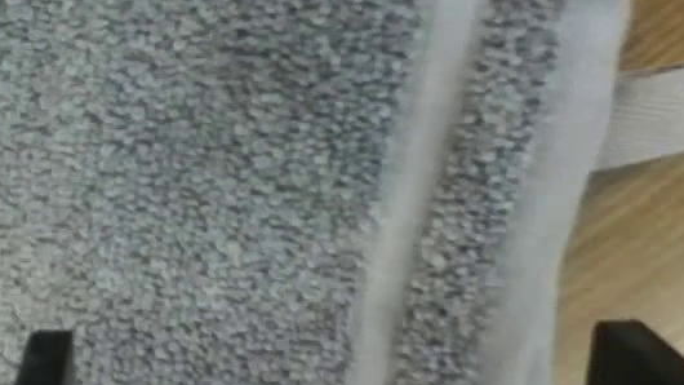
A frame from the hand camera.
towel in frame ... yes
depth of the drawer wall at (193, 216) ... not visible
